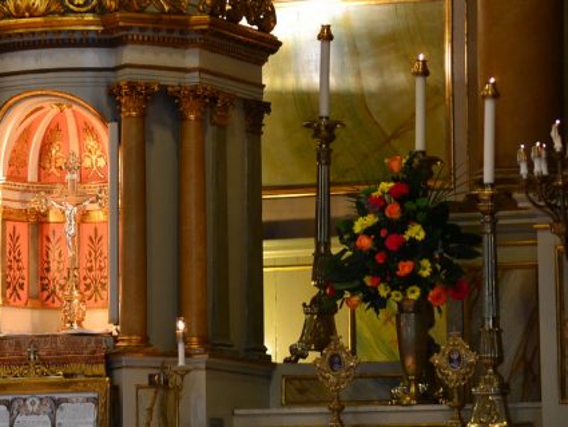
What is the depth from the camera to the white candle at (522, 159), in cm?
1473.4
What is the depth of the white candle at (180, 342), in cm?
1578.1
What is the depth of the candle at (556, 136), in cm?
1444.5
